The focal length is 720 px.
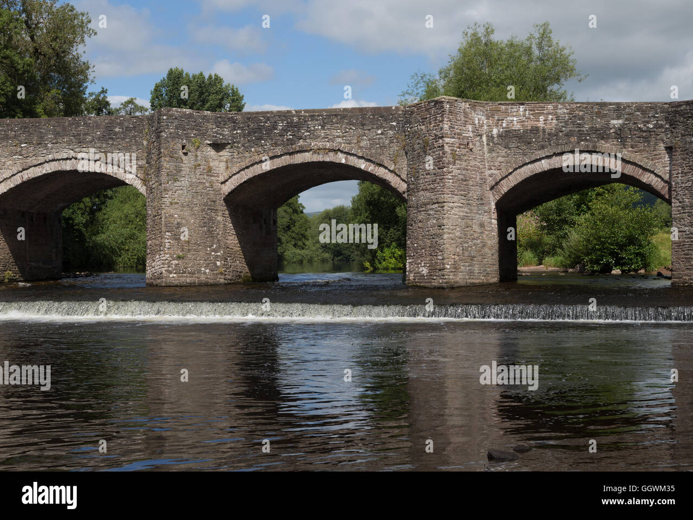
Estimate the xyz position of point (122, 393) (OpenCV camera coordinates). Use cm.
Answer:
(-222, 132, 716)

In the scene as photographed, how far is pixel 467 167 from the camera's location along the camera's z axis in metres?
19.6

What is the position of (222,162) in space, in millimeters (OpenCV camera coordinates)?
(-3807, -2989, 22212)

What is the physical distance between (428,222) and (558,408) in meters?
13.5

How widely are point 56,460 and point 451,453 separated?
260 cm

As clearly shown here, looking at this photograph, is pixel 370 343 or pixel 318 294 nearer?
pixel 370 343

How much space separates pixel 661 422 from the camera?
5678 mm

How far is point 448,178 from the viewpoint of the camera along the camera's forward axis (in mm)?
19289

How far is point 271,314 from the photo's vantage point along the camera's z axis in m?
15.6

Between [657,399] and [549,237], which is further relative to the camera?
[549,237]

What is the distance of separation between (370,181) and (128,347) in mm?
14023

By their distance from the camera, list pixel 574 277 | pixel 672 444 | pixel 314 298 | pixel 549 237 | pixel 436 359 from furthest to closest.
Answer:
pixel 549 237, pixel 574 277, pixel 314 298, pixel 436 359, pixel 672 444

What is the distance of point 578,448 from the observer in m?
4.91

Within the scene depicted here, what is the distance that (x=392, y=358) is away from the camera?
31.2 ft

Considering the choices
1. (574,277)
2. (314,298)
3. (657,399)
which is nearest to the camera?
(657,399)

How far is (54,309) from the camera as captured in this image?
16.7m

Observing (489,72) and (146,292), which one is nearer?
(146,292)

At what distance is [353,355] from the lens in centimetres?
979

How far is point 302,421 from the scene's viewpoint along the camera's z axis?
5.86 meters

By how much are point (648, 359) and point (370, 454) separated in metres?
5.58

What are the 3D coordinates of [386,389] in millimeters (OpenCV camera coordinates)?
(407, 1310, 7320)

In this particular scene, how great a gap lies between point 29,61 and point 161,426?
1178 inches

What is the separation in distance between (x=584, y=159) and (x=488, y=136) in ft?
8.79
